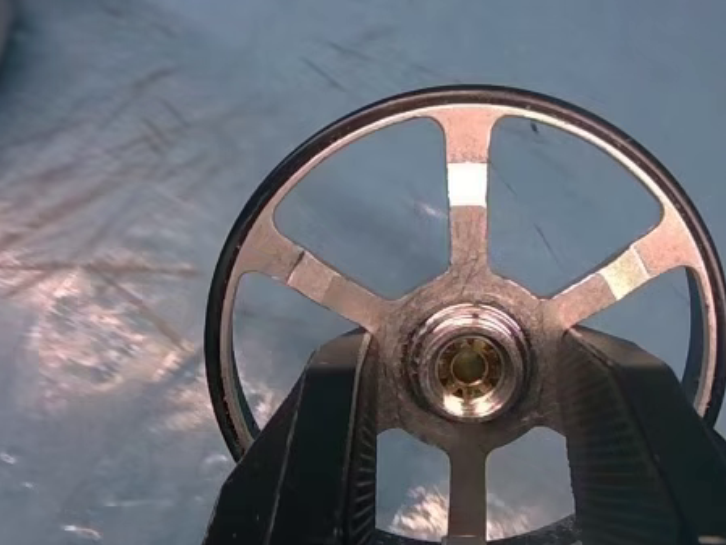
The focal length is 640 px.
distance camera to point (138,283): 19.6 centimetres
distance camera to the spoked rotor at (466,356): 9.7 centimetres
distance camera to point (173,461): 18.3 centimetres
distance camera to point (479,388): 9.7 centimetres
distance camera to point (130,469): 18.0 centimetres
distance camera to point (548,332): 9.6 centimetres
